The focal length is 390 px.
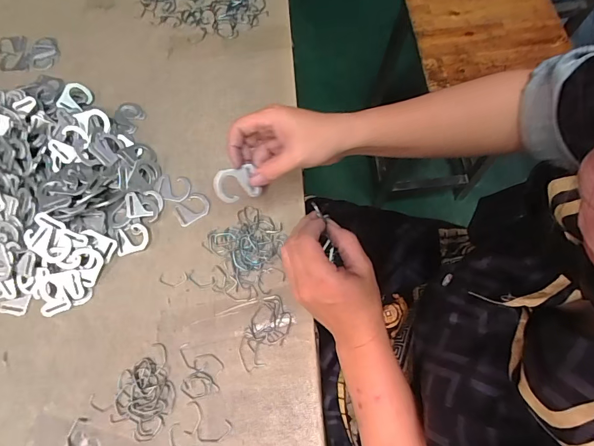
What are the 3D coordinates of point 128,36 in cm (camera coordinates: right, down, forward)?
(-25.9, -28.7, 60.3)

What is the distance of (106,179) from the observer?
49.1 centimetres

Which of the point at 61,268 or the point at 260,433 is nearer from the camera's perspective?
the point at 260,433

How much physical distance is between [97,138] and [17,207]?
0.405 feet

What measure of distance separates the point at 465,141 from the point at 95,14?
591mm

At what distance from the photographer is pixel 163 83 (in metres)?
0.576

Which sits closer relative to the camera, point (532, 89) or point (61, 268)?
point (532, 89)

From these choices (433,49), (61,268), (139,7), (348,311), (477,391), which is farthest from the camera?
(433,49)

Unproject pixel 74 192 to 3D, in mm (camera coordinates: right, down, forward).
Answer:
(-263, -36, 465)

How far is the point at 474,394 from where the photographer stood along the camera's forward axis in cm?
27.4

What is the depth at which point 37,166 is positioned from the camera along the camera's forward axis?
18.95 inches

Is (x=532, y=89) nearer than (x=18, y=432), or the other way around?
(x=532, y=89)

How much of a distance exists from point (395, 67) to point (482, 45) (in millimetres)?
657

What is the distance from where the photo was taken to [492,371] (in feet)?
0.912

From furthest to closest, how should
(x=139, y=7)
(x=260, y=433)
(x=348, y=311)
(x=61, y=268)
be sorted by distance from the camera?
1. (x=139, y=7)
2. (x=61, y=268)
3. (x=260, y=433)
4. (x=348, y=311)

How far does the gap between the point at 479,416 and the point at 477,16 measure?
2.771 feet

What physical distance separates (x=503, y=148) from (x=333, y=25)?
4.122 feet

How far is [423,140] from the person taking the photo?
39.9cm

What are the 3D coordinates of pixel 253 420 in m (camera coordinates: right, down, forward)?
(-0.047, 0.210, 0.419)

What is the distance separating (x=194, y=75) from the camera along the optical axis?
575 millimetres

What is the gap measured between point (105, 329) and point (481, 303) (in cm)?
40.0

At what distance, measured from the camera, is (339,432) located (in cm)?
52.2

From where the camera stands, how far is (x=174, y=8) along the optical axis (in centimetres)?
61.3
